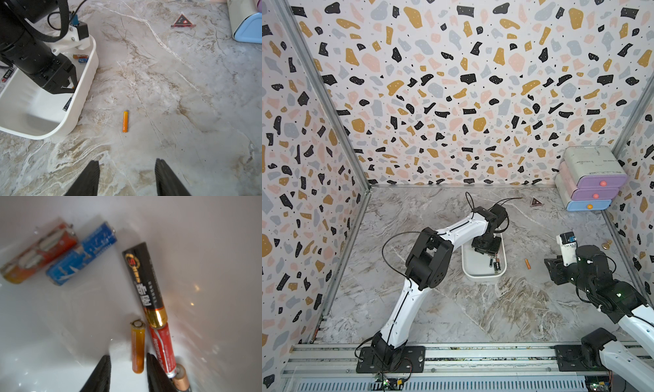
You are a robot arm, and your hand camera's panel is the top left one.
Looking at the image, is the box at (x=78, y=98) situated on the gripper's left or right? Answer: I'd say left.
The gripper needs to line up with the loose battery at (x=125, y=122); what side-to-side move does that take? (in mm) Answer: About 7 millimetres left.
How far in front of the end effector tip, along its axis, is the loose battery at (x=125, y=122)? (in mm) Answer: 152 millimetres from the fingertips.
